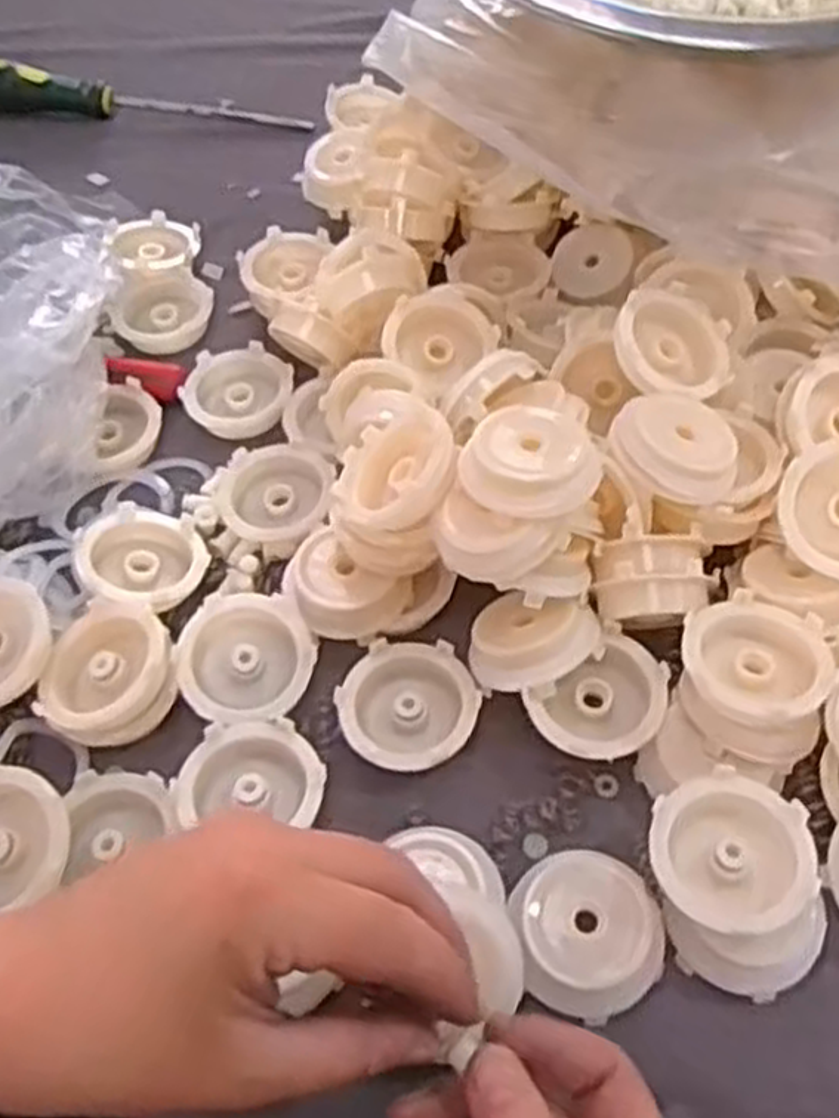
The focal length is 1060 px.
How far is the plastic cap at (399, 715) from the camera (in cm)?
42.2
